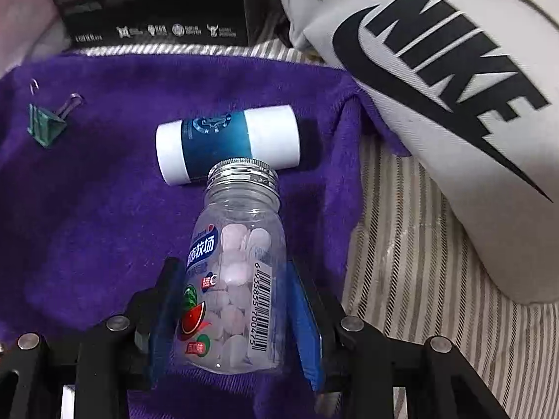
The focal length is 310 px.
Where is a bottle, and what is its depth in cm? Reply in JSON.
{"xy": [233, 321], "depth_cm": 8.6}
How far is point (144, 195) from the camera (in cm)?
18.2
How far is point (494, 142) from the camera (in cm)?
9.5
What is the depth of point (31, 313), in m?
0.149
